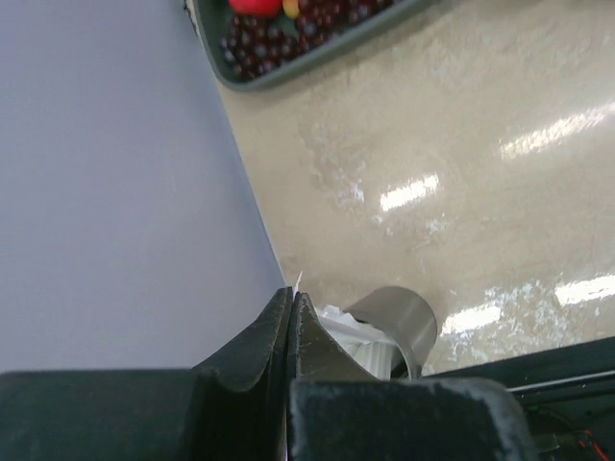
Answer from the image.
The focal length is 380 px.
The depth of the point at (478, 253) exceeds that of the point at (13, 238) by 13.8 centimeters.
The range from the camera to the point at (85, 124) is 40.8 centimeters.
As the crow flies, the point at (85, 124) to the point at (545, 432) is 54.4 centimeters.
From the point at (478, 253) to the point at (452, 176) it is 9.8 centimeters.
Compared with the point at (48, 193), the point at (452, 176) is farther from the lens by 10.8 centimeters.
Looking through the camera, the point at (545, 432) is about 31.9 centimeters away.
